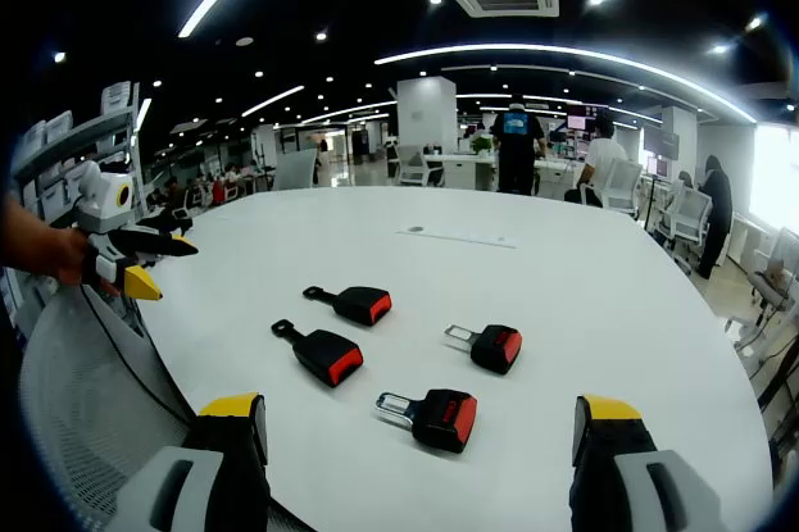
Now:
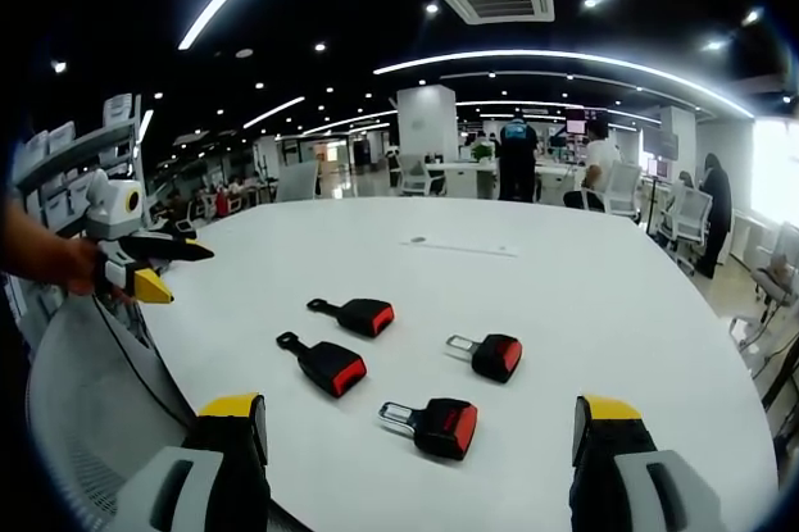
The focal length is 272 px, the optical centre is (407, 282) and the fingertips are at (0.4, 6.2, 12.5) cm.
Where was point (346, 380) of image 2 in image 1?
[343, 369]
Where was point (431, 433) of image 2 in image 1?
[430, 425]
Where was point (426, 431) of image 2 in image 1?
[424, 423]
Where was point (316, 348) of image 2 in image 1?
[311, 336]
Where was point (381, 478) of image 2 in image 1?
[378, 470]
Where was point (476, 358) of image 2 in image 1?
[475, 348]
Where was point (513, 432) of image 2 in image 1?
[512, 425]
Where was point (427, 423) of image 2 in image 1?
[426, 415]
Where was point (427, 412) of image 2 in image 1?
[426, 403]
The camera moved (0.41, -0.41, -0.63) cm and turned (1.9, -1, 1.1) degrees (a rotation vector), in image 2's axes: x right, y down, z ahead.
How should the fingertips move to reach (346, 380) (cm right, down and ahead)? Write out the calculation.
Same point in image 1: (343, 369)
Lens distortion: small
With the camera's turn undone = (343, 369) rotated by (-1.9, 1, -1.1) degrees = (349, 380)
Parallax in x = 349 − 346 = 3 px, too small to triangulate
Depth ≈ 27.2 cm
Right of the camera ≈ -6.5 cm
Down from the camera ≈ 10.4 cm
Offset = (right, down, depth) − fingertips = (-6.5, 10.4, 27.2) − (0.4, 6.2, 12.5) = (-6.9, 4.2, 14.7) cm
Between the fingers? no
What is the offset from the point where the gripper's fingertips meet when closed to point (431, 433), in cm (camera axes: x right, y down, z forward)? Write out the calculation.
Same point in image 1: (430, 425)
Lens distortion: too large to triangulate
Depth ≈ 19.7 cm
Right of the camera ≈ 2.0 cm
Down from the camera ≈ 12.3 cm
Offset = (right, down, depth) − fingertips = (2.0, 12.3, 19.7) − (0.4, 6.2, 12.5) = (1.6, 6.1, 7.2) cm
Between the fingers? no
